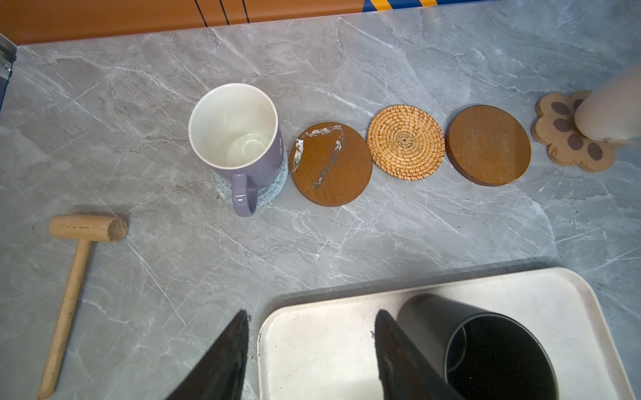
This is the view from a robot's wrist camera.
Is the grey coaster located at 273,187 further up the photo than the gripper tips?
yes
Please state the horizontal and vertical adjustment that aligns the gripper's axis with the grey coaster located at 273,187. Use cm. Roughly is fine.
left: 5 cm, down: 3 cm
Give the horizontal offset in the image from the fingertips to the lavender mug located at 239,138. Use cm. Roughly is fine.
left: 10 cm
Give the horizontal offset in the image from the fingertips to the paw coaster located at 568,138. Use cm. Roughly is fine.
right: 35 cm
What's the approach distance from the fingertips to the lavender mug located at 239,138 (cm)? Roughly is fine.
24 cm
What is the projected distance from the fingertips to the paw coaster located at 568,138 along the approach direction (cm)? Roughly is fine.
25 cm
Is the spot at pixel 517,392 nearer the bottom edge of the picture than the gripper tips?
yes
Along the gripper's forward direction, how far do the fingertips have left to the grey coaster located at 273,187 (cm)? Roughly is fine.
20 cm
